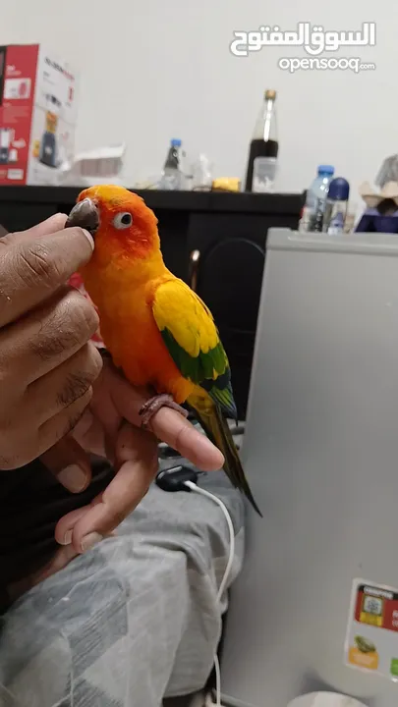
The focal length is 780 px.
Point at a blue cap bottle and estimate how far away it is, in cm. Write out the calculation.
Pixel: (336, 206)
Opposite edges: (332, 235), (341, 177)
Size in pixels = sqrt((341 - 332)**2 + (235 - 177)**2) = 59 px
Real size ~ 14.2 cm
Distance = focal length * real size / size in pixels = 780 * 14.2 / 59 = 187.7 cm
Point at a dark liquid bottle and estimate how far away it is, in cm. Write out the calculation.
Pixel: (263, 145)
Opposite edges: (255, 190), (272, 90)
Size in pixels = sqrt((272 - 255)**2 + (190 - 90)**2) = 101 px
Real size ~ 29.9 cm
Distance = focal length * real size / size in pixels = 780 * 29.9 / 101 = 230.9 cm
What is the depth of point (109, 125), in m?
2.613
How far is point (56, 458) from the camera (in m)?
1.136
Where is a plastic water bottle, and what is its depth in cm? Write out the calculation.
Pixel: (316, 200)
Opposite edges: (307, 231), (326, 165)
Size in pixels = sqrt((326 - 307)**2 + (231 - 165)**2) = 69 px
Real size ~ 17.4 cm
Distance = focal length * real size / size in pixels = 780 * 17.4 / 69 = 196.7 cm
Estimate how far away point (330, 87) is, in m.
2.325
